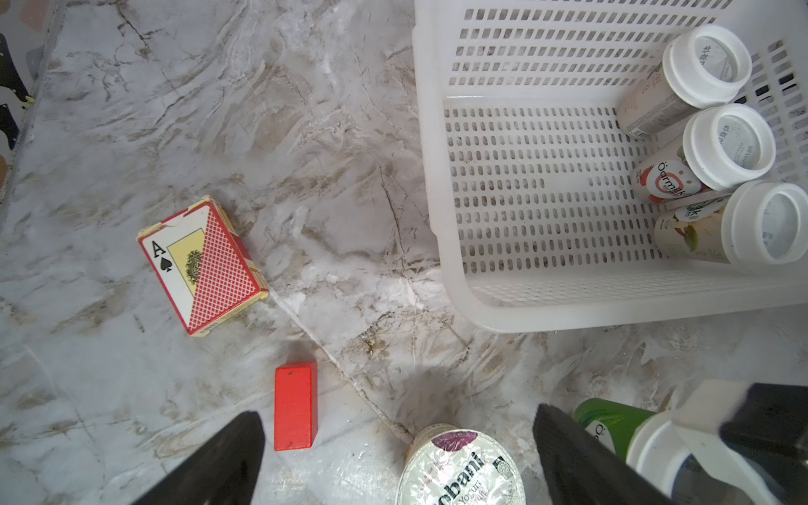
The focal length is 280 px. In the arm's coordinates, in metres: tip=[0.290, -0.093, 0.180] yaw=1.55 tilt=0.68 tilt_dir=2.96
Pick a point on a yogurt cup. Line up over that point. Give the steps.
Yogurt cup: at (458, 465)
Where the gripper would land: (376, 359)
Error right in the image: about 0.056 m
Error up in the image: about -0.062 m
Image right, in the arm's axes = (cos(yaw), sin(yaw)) = (cos(1.55), sin(1.55)) = (0.021, 1.000)
Image up, in the arm's axes = (-sin(yaw), cos(yaw)) = (-1.000, 0.021)
Move = error right * image right + error up * image up = 0.056 * (0.021, 1.000) + (-0.062) * (-1.000, 0.021) = (0.063, 0.055) m
New position = tip + move = (0.290, -0.093) + (0.063, 0.055) = (0.353, -0.038) m
Distance to move = sqrt(0.063^2 + 0.055^2) = 0.084 m
Lined up already (within 0.02 m)? 0.084 >= 0.02, so no
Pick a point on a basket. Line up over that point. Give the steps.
Basket: at (528, 70)
Where the gripper would land: (376, 359)
Error right in the image: about 0.146 m
Error up in the image: about 0.263 m
Image right, in the arm's axes = (cos(yaw), sin(yaw)) = (cos(1.55), sin(1.55)) = (0.021, 1.000)
Image up, in the arm's axes = (-sin(yaw), cos(yaw)) = (-1.000, 0.021)
Move = error right * image right + error up * image up = 0.146 * (0.021, 1.000) + 0.263 * (-1.000, 0.021) = (-0.260, 0.152) m
New position = tip + move = (0.290, -0.093) + (-0.260, 0.152) = (0.030, 0.059) m
Distance to move = sqrt((-0.260)^2 + 0.152^2) = 0.301 m
Lined up already (within 0.02 m)? 0.301 >= 0.02, so no
